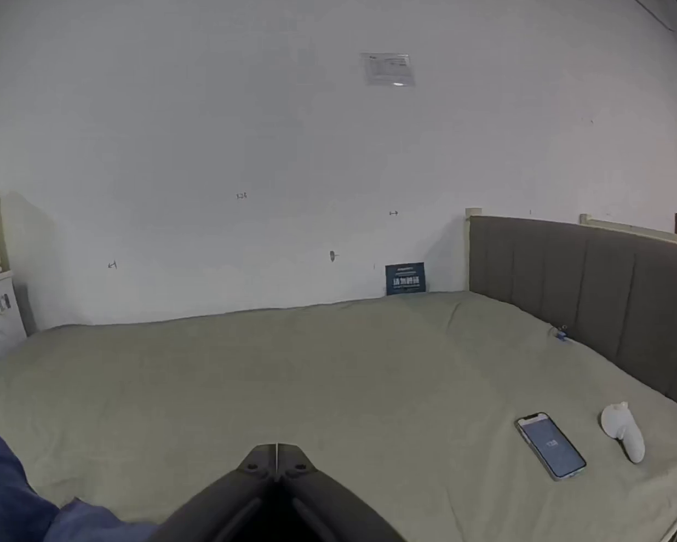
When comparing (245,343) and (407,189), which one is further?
(407,189)

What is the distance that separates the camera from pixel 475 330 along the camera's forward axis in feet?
2.680

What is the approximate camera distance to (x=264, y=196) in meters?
1.202

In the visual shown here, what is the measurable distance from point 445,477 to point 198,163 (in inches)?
50.44

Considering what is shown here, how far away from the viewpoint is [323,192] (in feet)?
4.060

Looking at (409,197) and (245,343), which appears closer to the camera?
(245,343)

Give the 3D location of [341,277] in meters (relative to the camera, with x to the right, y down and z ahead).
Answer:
(0.013, 0.027, 1.301)

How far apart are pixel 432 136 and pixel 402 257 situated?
54.7 cm

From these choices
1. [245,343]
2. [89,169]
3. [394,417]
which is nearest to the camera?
[394,417]

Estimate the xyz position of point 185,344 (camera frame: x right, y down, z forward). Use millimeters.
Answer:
(-472, 224, 868)

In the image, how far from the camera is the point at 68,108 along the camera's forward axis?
0.961 m

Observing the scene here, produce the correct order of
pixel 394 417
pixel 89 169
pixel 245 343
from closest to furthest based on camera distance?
pixel 394 417
pixel 245 343
pixel 89 169

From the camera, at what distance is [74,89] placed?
0.947 meters

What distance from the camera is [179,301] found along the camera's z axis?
1206 mm

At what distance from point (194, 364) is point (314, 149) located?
919mm

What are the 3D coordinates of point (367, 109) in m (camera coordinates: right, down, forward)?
(0.141, -0.671, 1.209)

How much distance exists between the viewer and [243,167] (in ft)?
3.837

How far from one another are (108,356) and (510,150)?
186.8cm

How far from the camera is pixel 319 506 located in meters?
0.064

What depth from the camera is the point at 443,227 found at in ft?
4.384

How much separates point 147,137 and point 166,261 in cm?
54.8

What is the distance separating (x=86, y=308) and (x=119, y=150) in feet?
2.500
